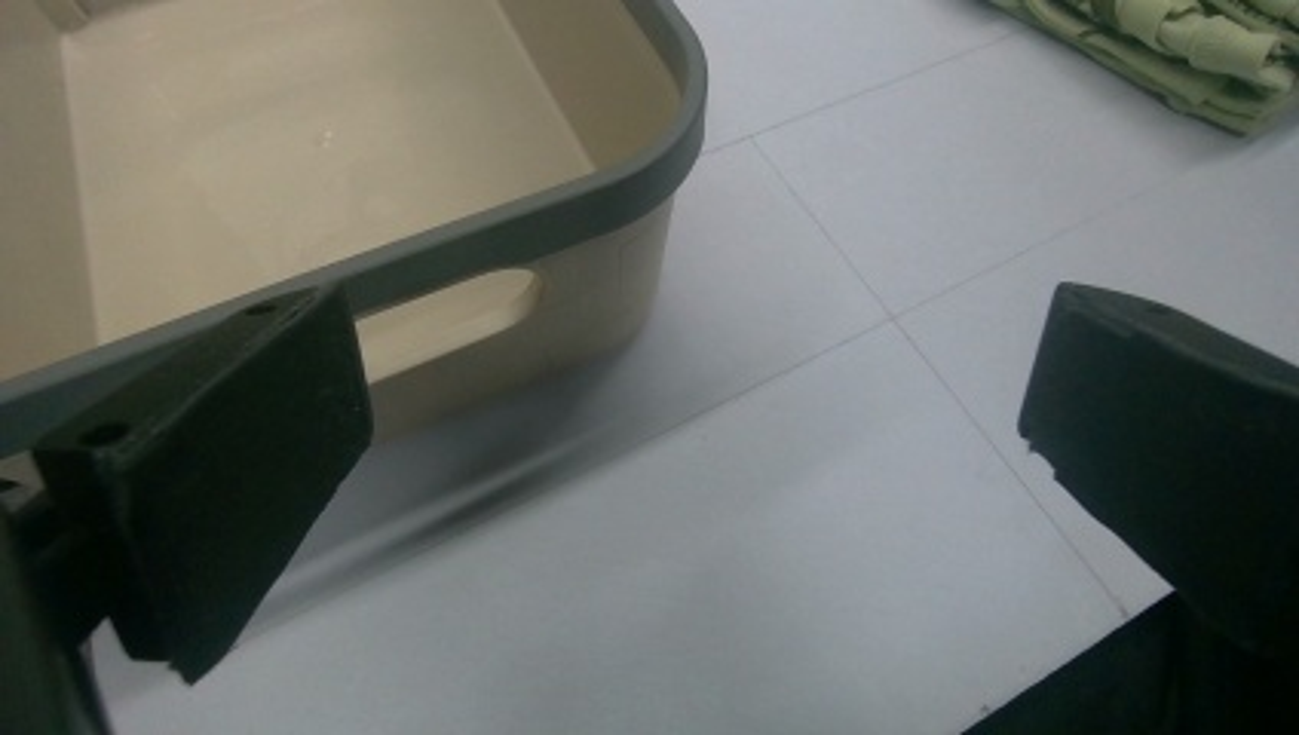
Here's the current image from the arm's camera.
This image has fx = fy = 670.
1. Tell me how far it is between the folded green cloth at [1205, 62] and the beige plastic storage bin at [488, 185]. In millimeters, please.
270
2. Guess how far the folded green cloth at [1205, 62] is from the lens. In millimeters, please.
246
